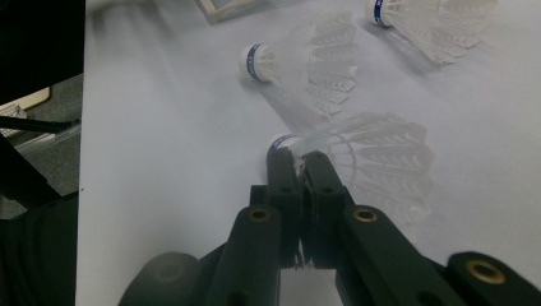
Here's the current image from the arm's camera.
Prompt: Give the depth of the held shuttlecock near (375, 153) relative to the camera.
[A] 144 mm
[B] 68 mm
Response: [A]

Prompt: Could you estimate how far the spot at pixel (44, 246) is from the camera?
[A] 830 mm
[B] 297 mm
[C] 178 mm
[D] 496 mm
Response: [B]

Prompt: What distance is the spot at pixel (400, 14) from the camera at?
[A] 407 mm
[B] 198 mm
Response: [B]

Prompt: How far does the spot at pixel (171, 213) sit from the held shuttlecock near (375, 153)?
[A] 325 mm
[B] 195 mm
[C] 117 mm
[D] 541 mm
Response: [C]

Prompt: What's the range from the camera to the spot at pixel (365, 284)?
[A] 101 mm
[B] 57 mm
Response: [B]

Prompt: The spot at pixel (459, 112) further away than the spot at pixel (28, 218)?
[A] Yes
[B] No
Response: [B]

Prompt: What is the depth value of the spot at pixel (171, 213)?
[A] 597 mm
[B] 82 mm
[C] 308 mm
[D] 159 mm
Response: [D]

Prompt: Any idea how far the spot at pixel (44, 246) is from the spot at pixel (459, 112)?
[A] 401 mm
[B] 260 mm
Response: [A]

